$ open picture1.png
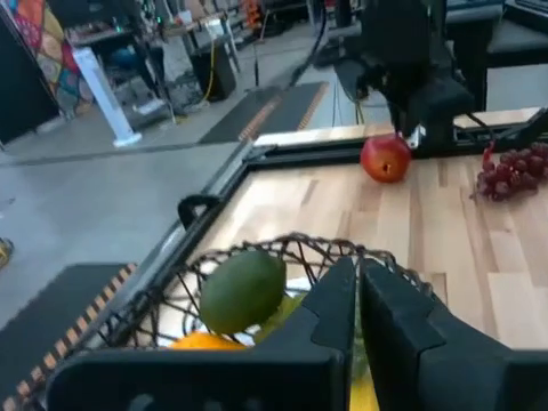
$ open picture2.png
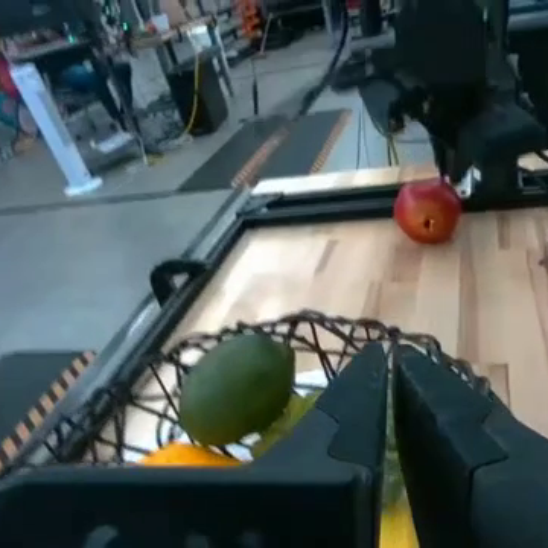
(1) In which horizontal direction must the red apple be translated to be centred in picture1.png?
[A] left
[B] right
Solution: A
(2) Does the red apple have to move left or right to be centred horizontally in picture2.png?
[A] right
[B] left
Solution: B
